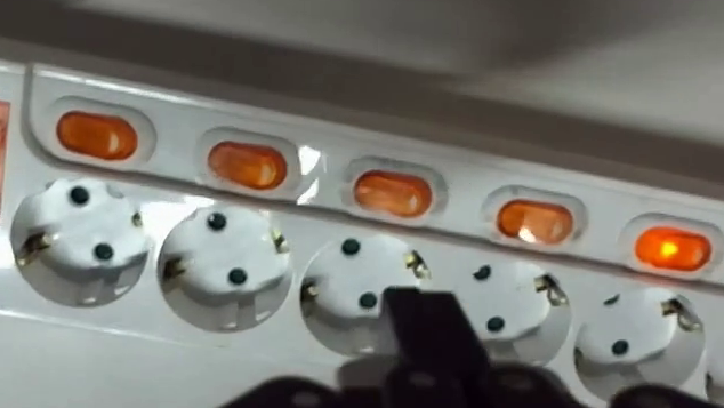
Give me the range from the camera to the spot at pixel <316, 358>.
Around 252 mm.

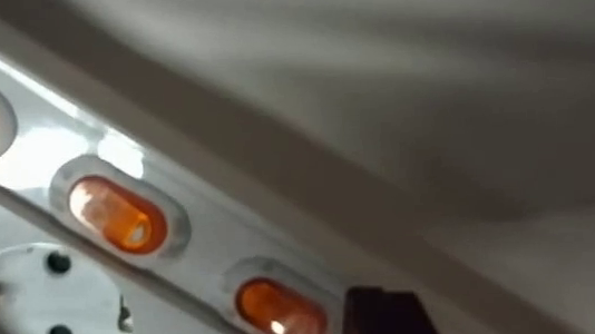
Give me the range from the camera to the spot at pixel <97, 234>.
Around 174 mm.

